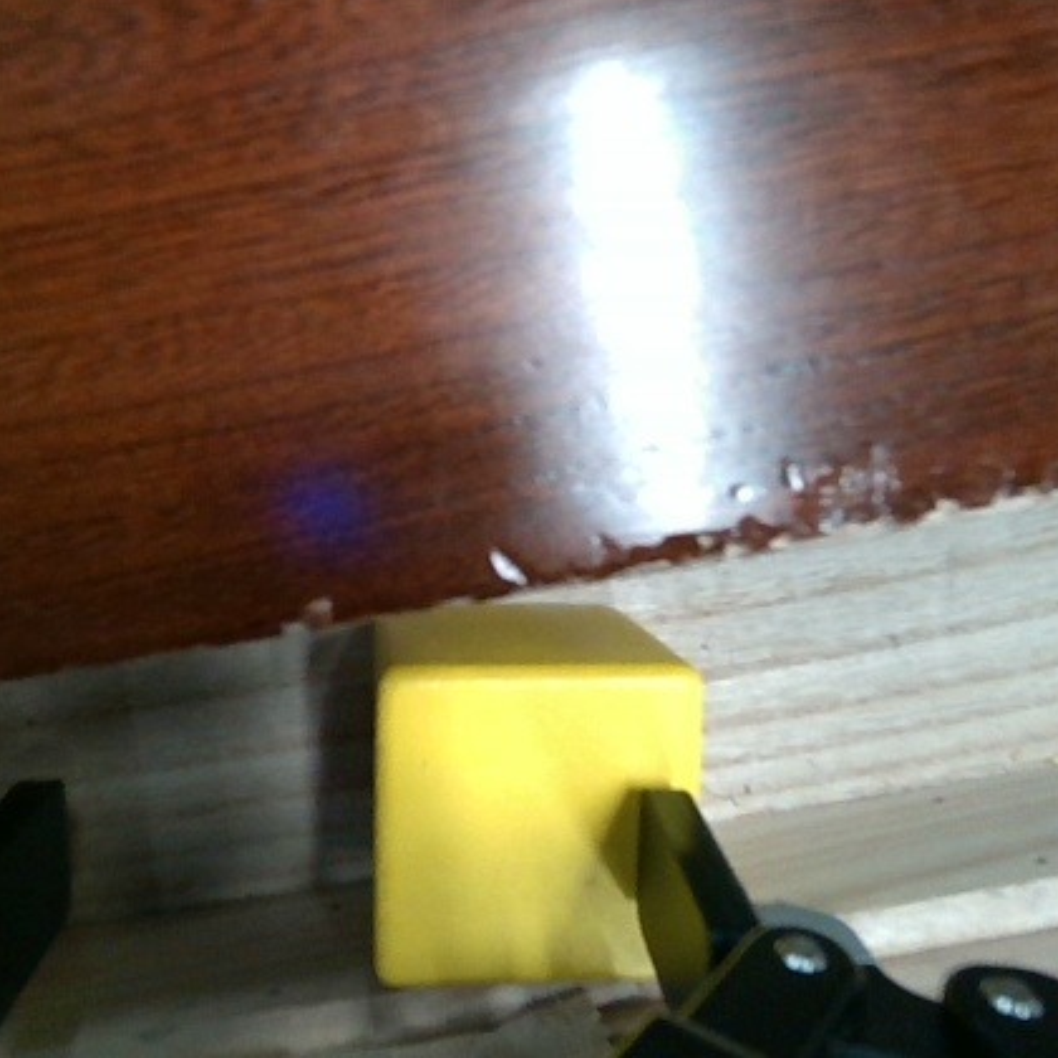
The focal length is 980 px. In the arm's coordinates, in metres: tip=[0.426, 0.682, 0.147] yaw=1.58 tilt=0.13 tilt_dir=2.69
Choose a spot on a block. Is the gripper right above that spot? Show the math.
Block: pixel (530, 719)
Going straight down, the gripper lands at: (362, 812)
Offset right in the picture ≈ 0.025 m
Offset up in the picture ≈ 0.021 m
Picture right, in the arm's axes = (cos(yaw), sin(yaw)) = (cos(1.58), sin(1.58)) = (-0.009, 1.000)
Picture up, in the arm's axes = (-sin(yaw), cos(yaw)) = (-1.000, -0.009)
Move = offset right × picture right + offset up × picture up = 0.025 × (-0.009, 1.000) + 0.021 × (-1.000, -0.009) = (-0.021, 0.025) m
Goal = tip + move = (0.426, 0.682) + (-0.021, 0.025) = (0.405, 0.707) m
Distance to move = √((-0.021)² + 0.025²) = 0.033 m
Lined up (within 0.02 m)? 0.033 ≥ 0.02, so no
